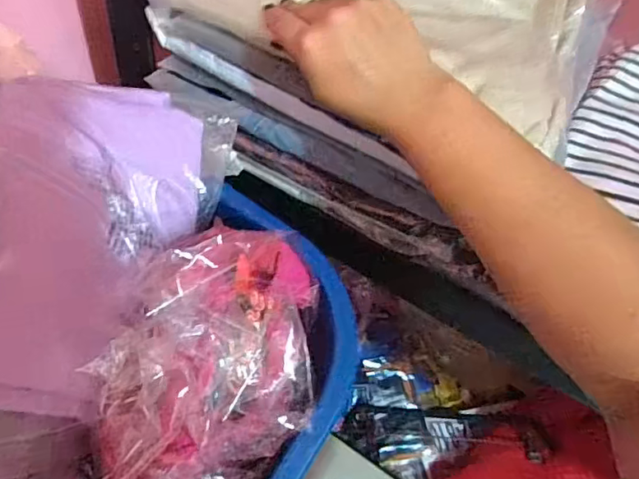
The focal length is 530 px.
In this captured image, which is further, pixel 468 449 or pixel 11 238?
pixel 468 449

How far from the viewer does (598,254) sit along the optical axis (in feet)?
0.955

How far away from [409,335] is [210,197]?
89.6cm

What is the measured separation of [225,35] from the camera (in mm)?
399

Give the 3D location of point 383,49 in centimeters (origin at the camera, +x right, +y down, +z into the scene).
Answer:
(3.9, -11.9, 33.1)

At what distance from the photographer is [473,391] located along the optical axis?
3.799 feet

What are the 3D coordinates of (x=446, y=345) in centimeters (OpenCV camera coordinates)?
(26.0, 21.9, 116.3)

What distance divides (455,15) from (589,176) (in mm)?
165

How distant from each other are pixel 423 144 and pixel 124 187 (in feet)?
0.617

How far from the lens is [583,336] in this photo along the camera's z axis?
296 mm

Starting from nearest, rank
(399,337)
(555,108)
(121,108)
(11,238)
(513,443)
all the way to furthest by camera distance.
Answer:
(11,238) < (121,108) < (555,108) < (513,443) < (399,337)

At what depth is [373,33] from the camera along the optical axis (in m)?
0.332

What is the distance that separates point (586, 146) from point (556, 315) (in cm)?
21.8

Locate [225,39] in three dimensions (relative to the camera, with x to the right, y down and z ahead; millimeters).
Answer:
(-74, -157, 400)

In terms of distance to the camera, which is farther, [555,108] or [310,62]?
[555,108]

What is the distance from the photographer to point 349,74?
1.084 ft

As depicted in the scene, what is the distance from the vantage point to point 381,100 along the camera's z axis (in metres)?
0.331

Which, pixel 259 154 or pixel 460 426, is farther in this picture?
pixel 460 426

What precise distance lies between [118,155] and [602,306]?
283mm

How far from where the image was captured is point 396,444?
1.053 meters

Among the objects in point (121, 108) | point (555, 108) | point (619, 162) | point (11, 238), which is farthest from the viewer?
point (619, 162)

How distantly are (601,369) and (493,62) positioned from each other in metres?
0.222

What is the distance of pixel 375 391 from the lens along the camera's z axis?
108.0 centimetres
